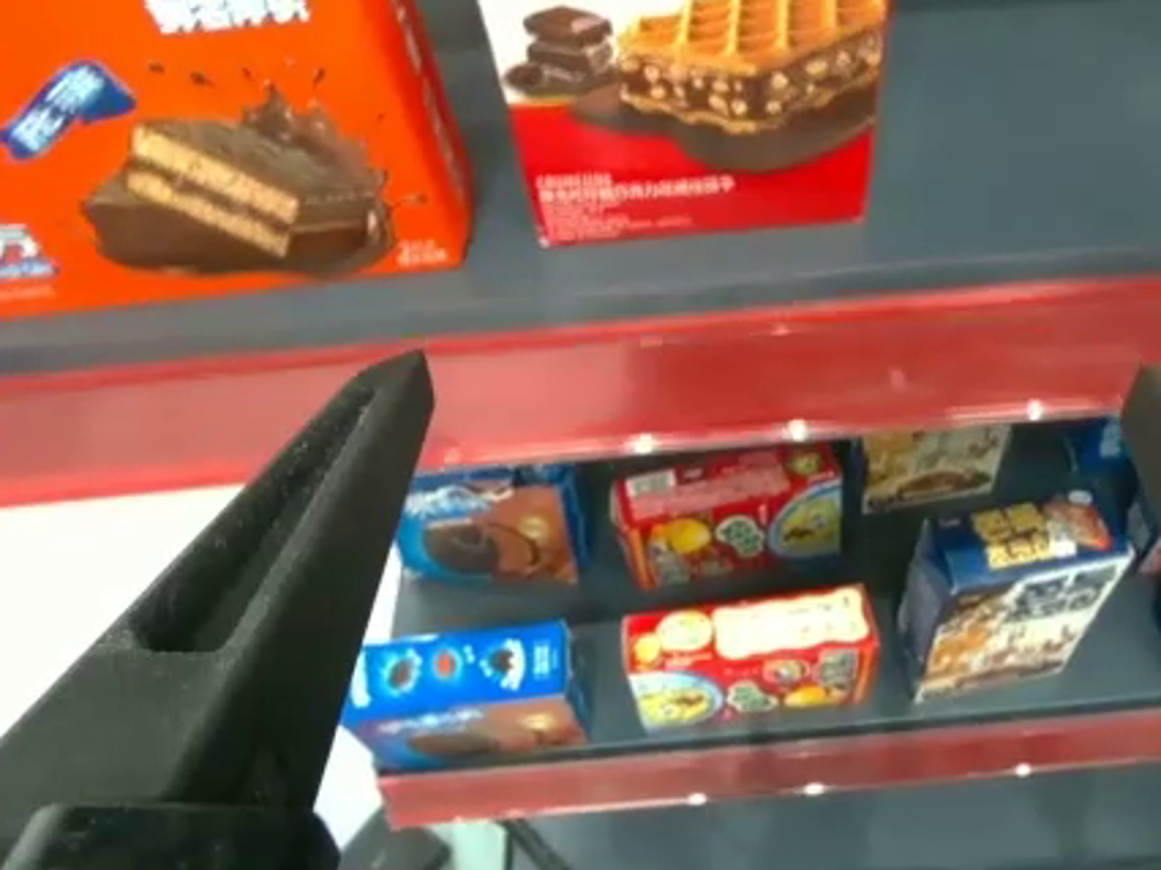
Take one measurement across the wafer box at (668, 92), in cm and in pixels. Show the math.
True size: about 9.3 cm
Endpoints: (502, 92), (876, 92)
Size in the image = 876 - 502 = 374 px
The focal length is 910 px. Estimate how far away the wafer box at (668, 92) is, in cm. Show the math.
Distance = focal length * true size / size in the image = 910 * 9.3 / 374 = 22.6 cm
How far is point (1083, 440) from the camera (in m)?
0.629
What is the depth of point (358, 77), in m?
0.207
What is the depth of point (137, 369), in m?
0.247
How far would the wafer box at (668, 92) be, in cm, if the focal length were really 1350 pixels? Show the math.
Distance = focal length * true size / size in the image = 1350 * 9.3 / 374 = 33.6 cm
